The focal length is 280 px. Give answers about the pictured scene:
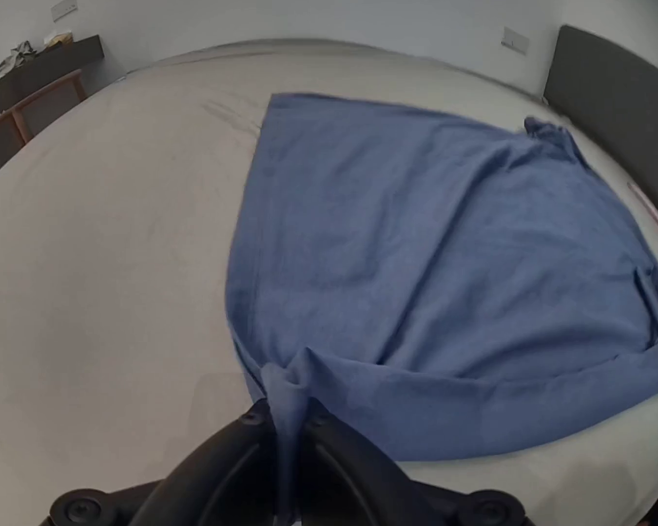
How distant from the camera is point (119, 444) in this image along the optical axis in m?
0.093

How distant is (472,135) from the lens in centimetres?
37.3

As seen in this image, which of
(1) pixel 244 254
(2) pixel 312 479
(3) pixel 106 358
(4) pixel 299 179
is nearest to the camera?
(2) pixel 312 479

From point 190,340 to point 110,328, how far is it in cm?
5.9

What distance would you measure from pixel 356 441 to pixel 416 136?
1.164 feet

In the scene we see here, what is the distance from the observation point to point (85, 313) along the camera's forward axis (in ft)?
0.440

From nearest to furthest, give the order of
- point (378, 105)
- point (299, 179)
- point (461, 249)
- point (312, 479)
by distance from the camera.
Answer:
point (312, 479) → point (461, 249) → point (299, 179) → point (378, 105)

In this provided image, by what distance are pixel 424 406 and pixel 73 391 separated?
202mm

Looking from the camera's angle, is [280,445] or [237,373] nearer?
[280,445]

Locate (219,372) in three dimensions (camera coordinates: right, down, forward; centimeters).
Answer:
(-5.6, 5.8, 12.9)

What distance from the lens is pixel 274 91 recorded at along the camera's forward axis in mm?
419

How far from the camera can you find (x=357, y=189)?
0.775 feet

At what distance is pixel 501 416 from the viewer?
0.129m

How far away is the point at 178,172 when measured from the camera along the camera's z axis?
0.789ft

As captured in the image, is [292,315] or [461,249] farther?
[461,249]

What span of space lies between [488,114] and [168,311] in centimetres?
67.6

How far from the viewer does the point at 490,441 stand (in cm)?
12.2

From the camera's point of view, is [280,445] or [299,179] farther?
[299,179]

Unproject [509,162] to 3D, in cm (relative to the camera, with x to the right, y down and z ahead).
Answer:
(25.4, -14.0, 32.3)

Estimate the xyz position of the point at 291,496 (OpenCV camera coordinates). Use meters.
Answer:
(-0.010, 0.085, 0.077)

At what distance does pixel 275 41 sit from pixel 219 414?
130.3 centimetres

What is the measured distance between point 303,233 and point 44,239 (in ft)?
0.841

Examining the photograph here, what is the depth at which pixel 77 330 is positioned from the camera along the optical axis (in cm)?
12.6
